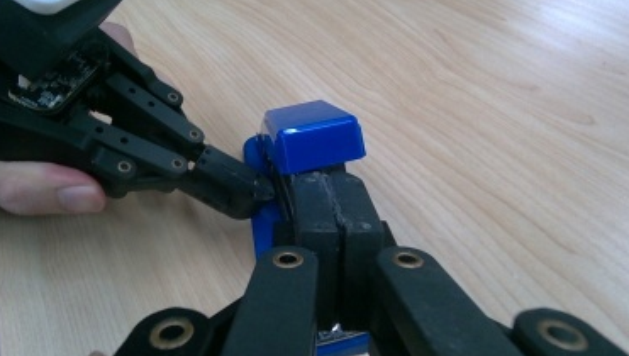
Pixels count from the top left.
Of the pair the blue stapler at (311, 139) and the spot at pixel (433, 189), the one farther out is the spot at pixel (433, 189).
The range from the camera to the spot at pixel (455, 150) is 23.3 centimeters.
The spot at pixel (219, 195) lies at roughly 16.8 centimeters from the camera.
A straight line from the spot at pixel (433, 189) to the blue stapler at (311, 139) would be 10.1 centimeters long.
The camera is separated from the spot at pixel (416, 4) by 35.0 centimeters.
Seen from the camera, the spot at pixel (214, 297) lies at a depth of 17.6 centimeters.
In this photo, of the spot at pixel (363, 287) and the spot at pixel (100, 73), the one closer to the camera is the spot at pixel (363, 287).
